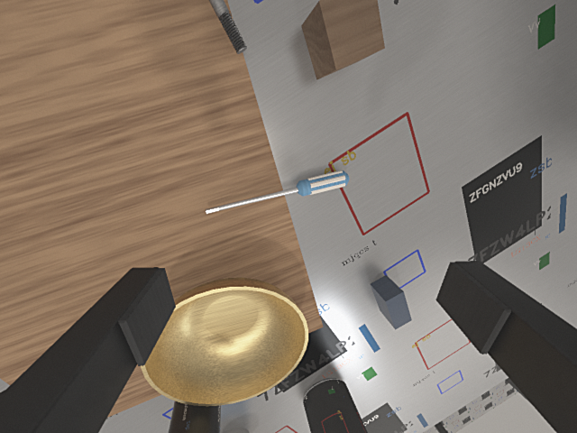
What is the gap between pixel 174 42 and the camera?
0.140 metres

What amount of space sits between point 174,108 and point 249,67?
59 mm

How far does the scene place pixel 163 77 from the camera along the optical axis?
0.476 ft

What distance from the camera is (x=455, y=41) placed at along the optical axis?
0.597 ft

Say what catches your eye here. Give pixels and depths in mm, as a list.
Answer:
- bolt [228, 24]: 136 mm
- screwdriver [301, 188]: 182 mm
- bowl [227, 343]: 235 mm
- block [342, 33]: 131 mm

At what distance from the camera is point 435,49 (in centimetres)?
18.1

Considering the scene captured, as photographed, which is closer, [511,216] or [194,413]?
[194,413]

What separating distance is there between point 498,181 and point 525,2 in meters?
0.157

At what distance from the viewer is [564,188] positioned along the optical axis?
0.280 m

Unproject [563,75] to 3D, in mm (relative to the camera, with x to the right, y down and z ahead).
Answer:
(269, -138, 219)

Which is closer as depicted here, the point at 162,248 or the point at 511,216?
the point at 162,248

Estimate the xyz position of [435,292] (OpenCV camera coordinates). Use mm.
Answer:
(194, 101, 296)

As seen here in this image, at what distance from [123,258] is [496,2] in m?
0.363

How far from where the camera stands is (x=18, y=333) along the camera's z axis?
0.604ft

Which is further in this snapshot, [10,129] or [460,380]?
[460,380]

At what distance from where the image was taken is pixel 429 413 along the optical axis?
42.9 cm

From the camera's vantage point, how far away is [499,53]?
0.195 m

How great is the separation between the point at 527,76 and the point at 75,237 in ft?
1.357
